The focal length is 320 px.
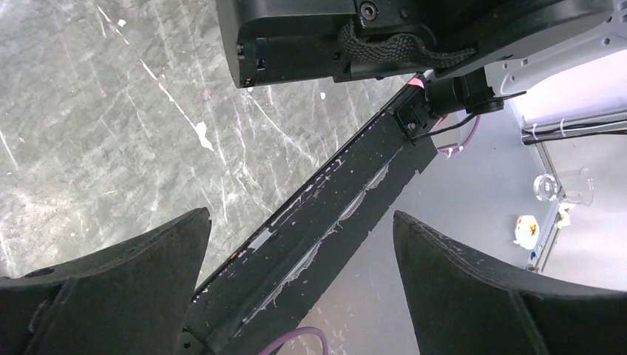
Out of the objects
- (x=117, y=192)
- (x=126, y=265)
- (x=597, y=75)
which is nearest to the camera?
(x=126, y=265)

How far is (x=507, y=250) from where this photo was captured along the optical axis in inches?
26.66

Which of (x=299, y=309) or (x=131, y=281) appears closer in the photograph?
(x=131, y=281)

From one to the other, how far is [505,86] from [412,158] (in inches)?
6.63

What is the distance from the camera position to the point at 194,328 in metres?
0.329

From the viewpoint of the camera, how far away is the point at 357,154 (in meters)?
0.467

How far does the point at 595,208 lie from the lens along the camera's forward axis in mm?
830

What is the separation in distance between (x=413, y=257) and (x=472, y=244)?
0.570 meters

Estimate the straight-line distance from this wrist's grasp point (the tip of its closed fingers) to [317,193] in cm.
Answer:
27.6

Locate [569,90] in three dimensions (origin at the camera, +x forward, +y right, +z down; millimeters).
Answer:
(682, 556, -192)

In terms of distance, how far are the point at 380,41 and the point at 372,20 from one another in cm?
1.4

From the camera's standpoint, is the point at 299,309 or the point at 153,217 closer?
the point at 153,217

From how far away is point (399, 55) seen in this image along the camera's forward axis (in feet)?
0.455

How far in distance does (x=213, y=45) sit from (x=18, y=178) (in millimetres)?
225

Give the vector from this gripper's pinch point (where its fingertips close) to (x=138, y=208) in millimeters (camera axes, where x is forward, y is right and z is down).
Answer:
(161, -164, 11)

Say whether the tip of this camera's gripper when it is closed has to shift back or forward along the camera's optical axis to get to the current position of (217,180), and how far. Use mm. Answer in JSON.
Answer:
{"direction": "forward", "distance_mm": 206}

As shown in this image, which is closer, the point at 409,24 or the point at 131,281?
the point at 131,281

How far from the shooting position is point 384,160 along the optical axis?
1.618 feet

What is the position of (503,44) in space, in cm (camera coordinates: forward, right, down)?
(10.6, 6.4, -4.5)

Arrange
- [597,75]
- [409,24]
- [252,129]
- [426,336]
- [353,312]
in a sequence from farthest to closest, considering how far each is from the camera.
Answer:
[597,75]
[353,312]
[252,129]
[409,24]
[426,336]

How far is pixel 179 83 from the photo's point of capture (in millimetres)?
340

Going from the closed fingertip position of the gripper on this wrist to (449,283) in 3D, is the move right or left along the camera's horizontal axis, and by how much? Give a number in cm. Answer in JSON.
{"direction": "right", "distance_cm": 4.3}

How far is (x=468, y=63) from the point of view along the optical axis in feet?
0.409

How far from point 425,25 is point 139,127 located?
0.948ft

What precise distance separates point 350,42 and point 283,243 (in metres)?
0.298

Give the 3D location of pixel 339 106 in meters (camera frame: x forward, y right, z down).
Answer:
(0.457, 0.039, -0.104)

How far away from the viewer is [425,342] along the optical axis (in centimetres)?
10.5
